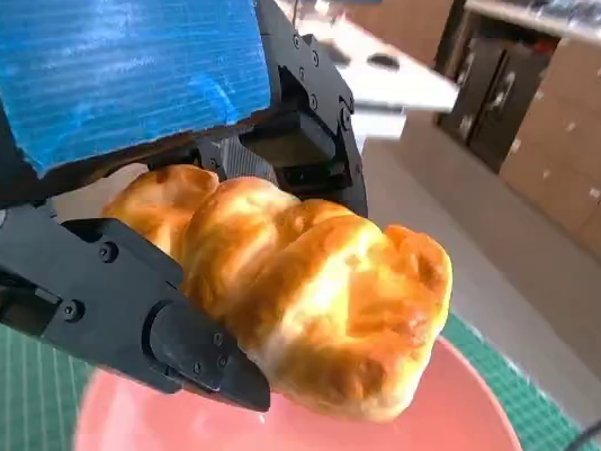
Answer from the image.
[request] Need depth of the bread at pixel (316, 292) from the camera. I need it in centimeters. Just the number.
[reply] 10.3
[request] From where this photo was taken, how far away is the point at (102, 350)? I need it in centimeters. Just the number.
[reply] 7.5
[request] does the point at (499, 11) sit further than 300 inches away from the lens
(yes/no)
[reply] No.
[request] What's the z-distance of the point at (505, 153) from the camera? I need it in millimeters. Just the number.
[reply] 2576
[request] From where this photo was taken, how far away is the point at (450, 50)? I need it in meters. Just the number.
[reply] 3.062
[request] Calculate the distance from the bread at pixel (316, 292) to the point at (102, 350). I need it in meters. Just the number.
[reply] 0.048
